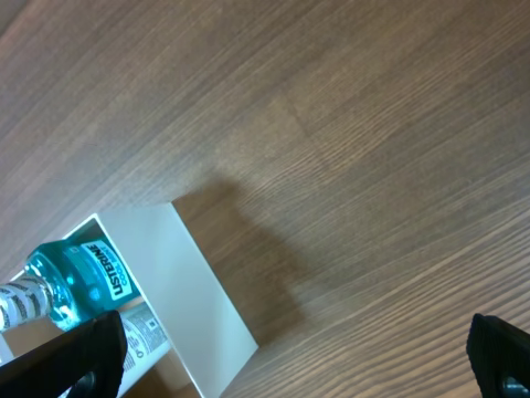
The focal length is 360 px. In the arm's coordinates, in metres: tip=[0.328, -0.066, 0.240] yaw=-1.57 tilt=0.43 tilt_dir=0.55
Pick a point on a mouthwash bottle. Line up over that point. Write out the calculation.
Mouthwash bottle: pixel (74, 285)
Where the gripper would land: (369, 219)
Gap right in the picture ~ -0.212 m
Gap up in the picture ~ -0.045 m
Picture right, in the arm's axes = (cos(yaw), sin(yaw)) = (cos(-1.57), sin(-1.57)) = (0.001, -1.000)
Picture up, in the arm's axes = (-sin(yaw), cos(yaw)) = (1.000, 0.001)
Move = gap right * picture right + gap up * picture up = -0.212 * (0.001, -1.000) + (-0.045) * (1.000, 0.001) = (-0.045, 0.212) m
New position = tip + move = (0.328, -0.066) + (-0.045, 0.212) = (0.283, 0.146) m
Distance to move = sqrt((-0.045)**2 + 0.212**2) = 0.217 m
Already lined up (within 0.02 m)? 0.217 >= 0.02, so no
